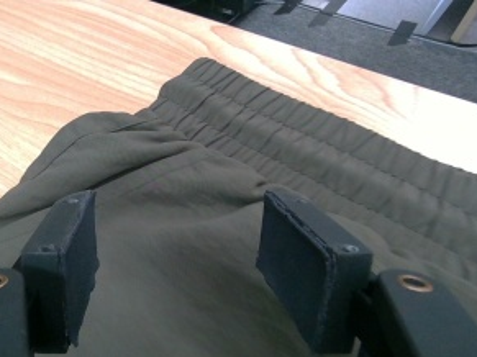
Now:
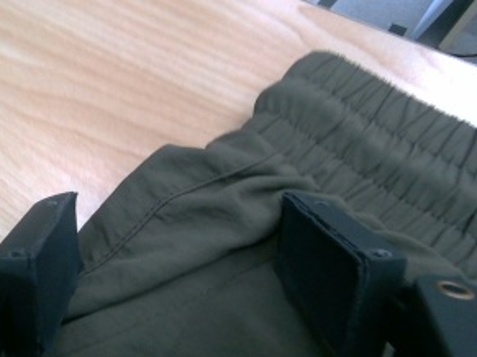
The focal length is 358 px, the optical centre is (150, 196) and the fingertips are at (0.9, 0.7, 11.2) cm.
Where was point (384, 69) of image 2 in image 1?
[263, 65]
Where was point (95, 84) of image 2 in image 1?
[62, 93]
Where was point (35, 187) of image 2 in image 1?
[20, 159]
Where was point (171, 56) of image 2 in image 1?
[115, 70]
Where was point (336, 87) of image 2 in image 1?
[207, 79]
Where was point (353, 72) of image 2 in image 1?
[219, 69]
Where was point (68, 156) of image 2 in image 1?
[41, 139]
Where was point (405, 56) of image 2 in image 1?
[280, 56]
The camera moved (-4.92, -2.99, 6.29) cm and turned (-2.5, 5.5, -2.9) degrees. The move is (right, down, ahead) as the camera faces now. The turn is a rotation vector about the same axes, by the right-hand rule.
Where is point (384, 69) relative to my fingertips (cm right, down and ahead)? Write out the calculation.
Same point in image 1: (263, 65)
Lens distortion: small
With the camera's turn undone = (263, 65) rotated by (2.5, -5.5, 2.9) degrees = (234, 56)
Disparity in x = 234 − 384 = -150 px
Pixels from centre = 234 − 150 = 84 px
Depth = (focal length × move right − pixels from centre × move ahead) ÷ disparity = (358 × (-4.92) − 84 × 6.29) ÷ (-150) = (-1761.36 − 528.36) ÷ (-150) = -2289.72 ÷ (-150) = 15.3 cm
Right of the camera = (x − centre x) × depth ÷ focal length = (384 − 150) × 15.3 ÷ 358 = 10.0 cm
Down from the camera = (y − centre y) × depth ÷ focal length = (69 − 196) × 15.3 ÷ 358 = -5.4 cm
From the fingertips = (right, down, depth) − fingertips = (10.0, -5.4, 15.3) − (0.9, 0.7, 11.2) = (9.1, -6.1, 4.1) cm
Between the fingers? no
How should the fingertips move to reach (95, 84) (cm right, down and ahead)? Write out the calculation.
Same point in image 1: (62, 93)
Lens distortion: small
With the camera's turn undone = (62, 93) rotated by (2.5, -5.5, 2.9) degrees = (29, 67)
Disparity in x = 29 − 95 = -66 px
Pixels from centre = 29 − 150 = -121 px
Depth = (focal length × move right − pixels from centre × move ahead) ÷ disparity = (358 × (-4.92) − (-121) × 6.29) ÷ (-66) = (-1761.36 − (-761.09)) ÷ (-66) = -1000.27 ÷ (-66) = 15.2 cm
Right of the camera = (x − centre x) × depth ÷ focal length = (95 − 150) × 15.2 ÷ 358 = -2.3 cm
Down from the camera = (y − centre y) × depth ÷ focal length = (84 − 196) × 15.2 ÷ 358 = -4.8 cm
From the fingertips = (right, down, depth) − fingertips = (-2.3, -4.8, 15.2) − (0.9, 0.7, 11.2) = (-3.2, -5.5, 4.0) cm
Between the fingers? no
